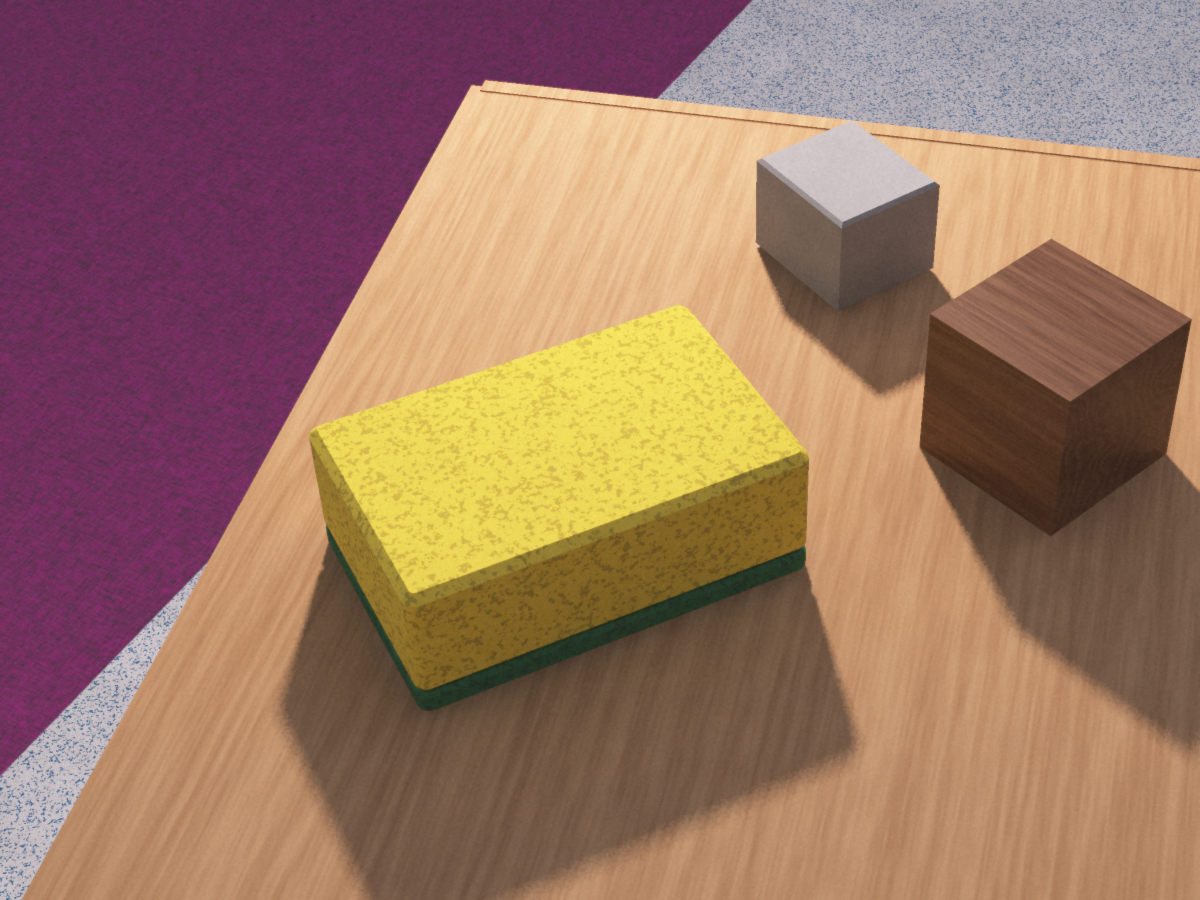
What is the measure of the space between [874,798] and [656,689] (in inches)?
2.12

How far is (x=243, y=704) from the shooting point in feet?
1.494

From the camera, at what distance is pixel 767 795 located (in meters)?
0.431

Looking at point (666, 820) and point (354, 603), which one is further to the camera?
point (354, 603)

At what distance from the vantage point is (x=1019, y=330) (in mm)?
472

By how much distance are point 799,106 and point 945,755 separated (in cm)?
113.7

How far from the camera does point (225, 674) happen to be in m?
0.462

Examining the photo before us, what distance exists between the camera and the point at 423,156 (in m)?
2.747

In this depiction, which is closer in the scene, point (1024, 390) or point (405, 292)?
point (1024, 390)

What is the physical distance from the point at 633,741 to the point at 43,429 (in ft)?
6.698

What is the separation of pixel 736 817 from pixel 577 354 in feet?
0.381

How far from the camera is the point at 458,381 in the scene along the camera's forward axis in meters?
0.477

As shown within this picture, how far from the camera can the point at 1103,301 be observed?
0.479m

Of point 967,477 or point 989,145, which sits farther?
point 989,145

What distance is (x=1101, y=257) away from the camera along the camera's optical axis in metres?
0.558

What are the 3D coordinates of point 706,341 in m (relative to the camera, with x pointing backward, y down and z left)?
(-0.483, -0.025, -0.025)

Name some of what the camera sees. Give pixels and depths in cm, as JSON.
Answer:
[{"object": "block", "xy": [846, 214], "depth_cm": 52.8}]

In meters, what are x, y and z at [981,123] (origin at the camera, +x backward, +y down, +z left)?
(-1.501, -0.234, -0.273)
